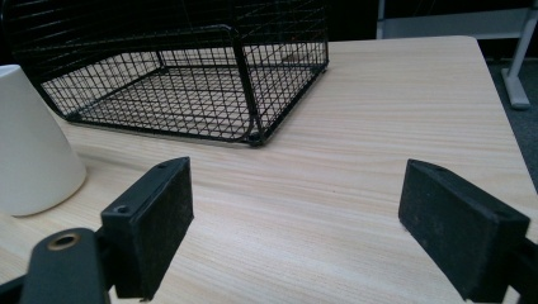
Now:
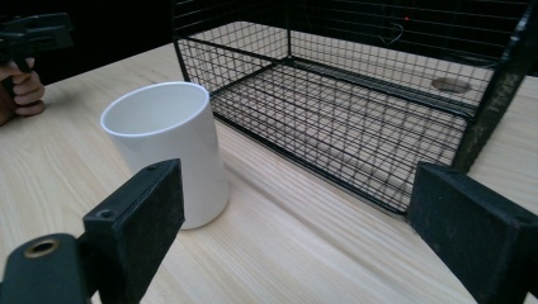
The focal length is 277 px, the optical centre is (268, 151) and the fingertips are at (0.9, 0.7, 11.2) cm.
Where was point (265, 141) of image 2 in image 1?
[128, 127]
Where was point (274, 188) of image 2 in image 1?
[136, 158]
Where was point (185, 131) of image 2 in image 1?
out of view
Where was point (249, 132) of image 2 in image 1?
[113, 125]
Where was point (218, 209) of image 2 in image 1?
[73, 189]
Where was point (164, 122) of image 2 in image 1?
out of view
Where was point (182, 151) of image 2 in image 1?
out of view
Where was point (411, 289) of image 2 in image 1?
[246, 188]
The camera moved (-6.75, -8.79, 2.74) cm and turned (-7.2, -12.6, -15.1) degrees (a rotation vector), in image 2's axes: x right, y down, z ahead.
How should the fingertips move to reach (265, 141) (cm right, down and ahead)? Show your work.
Match in image 1: (128, 127)
Lens distortion: small
Corrected for the turn = (128, 127) rotated by (7.2, 12.6, 15.1) degrees = (209, 69)
Disparity in y = 69 − 141 = -72 px
Pixels from centre = 69 − 151 = -82 px
Depth = (focal length × move down − pixels from centre × move ahead) ÷ disparity = (277 × (-8.79) − (-82) × 2.74) ÷ (-72) = (-2434.83 − (-224.68)) ÷ (-72) = -2210.15 ÷ (-72) = 30.7 cm
Right of the camera = (x − centre x) × depth ÷ focal length = (265 − 268) × 30.7 ÷ 277 = -0.3 cm
Down from the camera = (y − centre y) × depth ÷ focal length = (141 − 151) × 30.7 ÷ 277 = -1.1 cm
From the fingertips = (right, down, depth) − fingertips = (-0.3, -1.1, 30.7) − (0.9, 0.7, 11.2) = (-1.2, -1.8, 19.5) cm
Would the fingertips close on that exact spot? no
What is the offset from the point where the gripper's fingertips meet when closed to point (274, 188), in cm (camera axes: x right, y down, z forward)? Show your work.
Match in image 1: (136, 158)
Lens distortion: small
Corrected for the turn = (136, 158) rotated by (7.2, 12.6, 15.1) degrees = (210, 99)
Disparity in y = 99 − 188 = -89 px
Pixels from centre = 99 − 151 = -52 px
Depth = (focal length × move down − pixels from centre × move ahead) ÷ disparity = (277 × (-8.79) − (-52) × 2.74) ÷ (-89) = (-2434.83 − (-142.48)) ÷ (-89) = -2292.35 ÷ (-89) = 25.8 cm
Right of the camera = (x − centre x) × depth ÷ focal length = (274 − 268) × 25.8 ÷ 277 = 0.6 cm
Down from the camera = (y − centre y) × depth ÷ focal length = (188 − 151) × 25.8 ÷ 277 = 3.4 cm
From the fingertips = (right, down, depth) − fingertips = (0.6, 3.4, 25.8) − (0.9, 0.7, 11.2) = (-0.3, 2.7, 14.6) cm
Would the fingertips close on that exact spot? no
